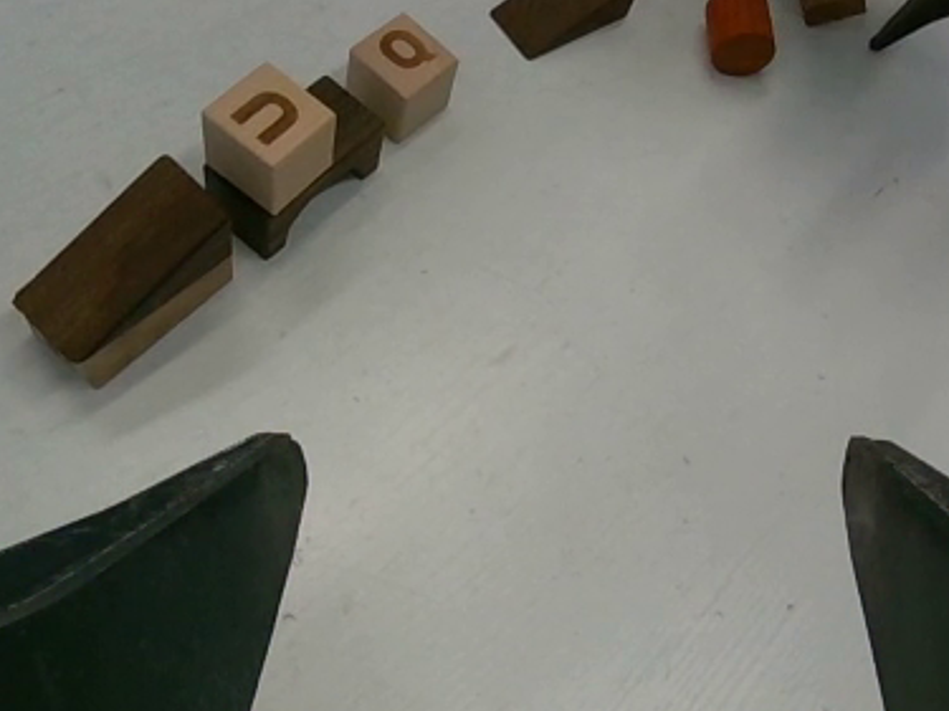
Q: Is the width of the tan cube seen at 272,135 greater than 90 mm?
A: No.
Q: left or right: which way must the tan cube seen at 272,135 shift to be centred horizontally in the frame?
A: right
